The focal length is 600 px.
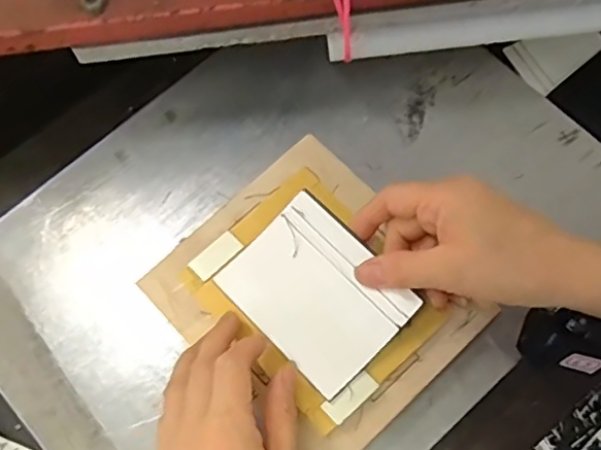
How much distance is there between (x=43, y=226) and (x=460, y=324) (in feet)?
0.982

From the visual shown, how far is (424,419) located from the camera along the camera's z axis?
36.9 cm

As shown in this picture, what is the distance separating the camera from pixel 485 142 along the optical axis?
0.442m

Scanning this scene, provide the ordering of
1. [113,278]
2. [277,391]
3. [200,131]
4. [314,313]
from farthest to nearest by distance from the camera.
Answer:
[200,131] > [113,278] > [314,313] > [277,391]

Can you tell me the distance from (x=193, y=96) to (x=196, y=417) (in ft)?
0.873

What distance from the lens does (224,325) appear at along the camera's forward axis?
0.355 meters

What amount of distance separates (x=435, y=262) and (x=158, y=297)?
0.602 feet

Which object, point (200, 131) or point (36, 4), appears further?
point (200, 131)

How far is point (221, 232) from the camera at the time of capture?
0.411 meters

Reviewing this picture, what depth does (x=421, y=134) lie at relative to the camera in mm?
446

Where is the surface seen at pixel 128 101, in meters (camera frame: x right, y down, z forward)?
(-0.139, -0.098, 0.512)

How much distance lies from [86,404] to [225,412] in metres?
0.147

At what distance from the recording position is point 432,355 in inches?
14.52

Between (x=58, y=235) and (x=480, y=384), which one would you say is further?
(x=58, y=235)

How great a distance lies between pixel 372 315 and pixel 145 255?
0.168m

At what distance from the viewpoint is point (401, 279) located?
1.122 ft

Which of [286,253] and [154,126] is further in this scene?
[154,126]

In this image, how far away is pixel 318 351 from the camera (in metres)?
0.362

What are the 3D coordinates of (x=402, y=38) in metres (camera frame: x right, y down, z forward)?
(0.067, -0.120, 0.407)

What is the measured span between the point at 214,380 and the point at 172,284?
0.110m

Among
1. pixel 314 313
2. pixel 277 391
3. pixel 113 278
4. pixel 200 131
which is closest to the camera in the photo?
pixel 277 391

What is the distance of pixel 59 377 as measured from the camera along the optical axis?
0.400 metres

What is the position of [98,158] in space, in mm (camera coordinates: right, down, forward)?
(-148, -47, 459)
